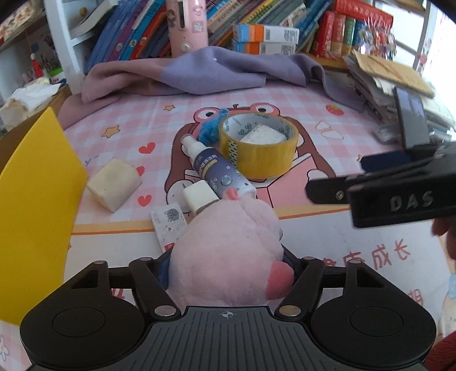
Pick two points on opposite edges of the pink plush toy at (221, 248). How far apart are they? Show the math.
True size ~ 6.1 cm
Edges: (171, 251), (281, 245)
Size in pixels = sqrt((281 - 171)**2 + (251 - 245)**2) = 110 px
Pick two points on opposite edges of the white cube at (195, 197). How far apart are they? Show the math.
True size ~ 2.8 cm
Edges: (187, 204), (210, 188)
Size in pixels = sqrt((210 - 187)**2 + (204 - 188)**2) = 28 px
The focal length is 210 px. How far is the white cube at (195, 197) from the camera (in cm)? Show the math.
Distance from the camera = focal length * true size / size in pixels = 210 * 2.8 / 28 = 21.0 cm
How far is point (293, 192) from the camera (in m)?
0.232
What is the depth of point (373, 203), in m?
0.083
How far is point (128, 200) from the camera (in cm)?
22.8
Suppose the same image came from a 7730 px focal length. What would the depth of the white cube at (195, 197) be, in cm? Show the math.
Distance from the camera = focal length * true size / size in pixels = 7730 * 2.8 / 28 = 773.0 cm
